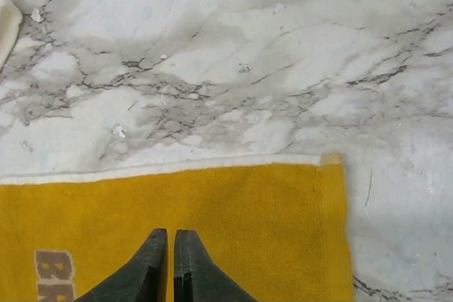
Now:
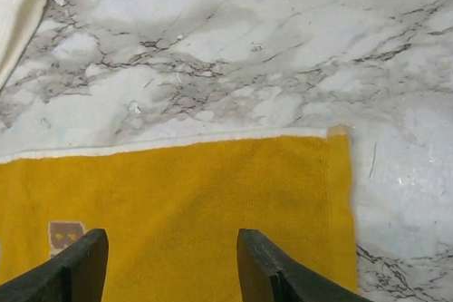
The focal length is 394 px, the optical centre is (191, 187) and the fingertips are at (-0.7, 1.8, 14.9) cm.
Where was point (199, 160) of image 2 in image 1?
[188, 187]
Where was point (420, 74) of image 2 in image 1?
[417, 98]
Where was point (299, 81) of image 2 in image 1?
[290, 104]
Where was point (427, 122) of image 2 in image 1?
[424, 149]
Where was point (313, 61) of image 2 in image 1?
[304, 83]
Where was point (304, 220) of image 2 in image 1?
[299, 252]
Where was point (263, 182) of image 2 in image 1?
[255, 212]
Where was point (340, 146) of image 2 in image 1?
[334, 175]
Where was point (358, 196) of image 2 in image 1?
[354, 226]
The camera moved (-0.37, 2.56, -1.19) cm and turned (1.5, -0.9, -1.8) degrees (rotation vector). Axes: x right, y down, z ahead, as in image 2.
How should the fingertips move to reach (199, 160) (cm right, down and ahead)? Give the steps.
Match in image 1: (188, 187)
Lens distortion: small
Corrected for the turn = (188, 187) rotated by (-1.5, 0.9, 1.8) degrees = (194, 197)
Shift in y = 197 - 160 = 37 px
Pixels from centre = 197 - 187 = 10 px
Depth = (focal length × move down - pixels from centre × move ahead) / shift = (394 × 2.56 - 10 × (-1.19)) / 37 = (1008.64 - (-11.9)) / 37 = 1020.54 / 37 = 27.6 cm
Right of the camera = (x - centre x) × depth / focal length = (199 - 191) × 27.6 / 394 = 0.6 cm
Down from the camera = (y - centre y) × depth / focal length = (160 - 187) × 27.6 / 394 = -1.9 cm
Offset = (right, down, depth) - fingertips = (0.6, -1.9, 27.6) - (-0.7, 1.8, 14.9) = (1.3, -3.7, 12.7) cm
Between the fingers? no
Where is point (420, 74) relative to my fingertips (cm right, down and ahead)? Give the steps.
Match in image 1: (417, 98)
Lens distortion: small
Corrected for the turn = (417, 98) rotated by (-1.5, 0.9, 1.8) degrees = (427, 115)
Shift in y = 115 - 74 = 41 px
Pixels from centre = 115 - 187 = -72 px
Depth = (focal length × move down - pixels from centre × move ahead) / shift = (394 × 2.56 - (-72) × (-1.19)) / 41 = (1008.64 - 85.68) / 41 = 922.96 / 41 = 22.5 cm
Right of the camera ≈ 13.3 cm
Down from the camera ≈ -6.5 cm
Offset = (right, down, depth) - fingertips = (13.3, -6.5, 22.5) - (-0.7, 1.8, 14.9) = (14.0, -8.3, 7.6) cm
Between the fingers? no
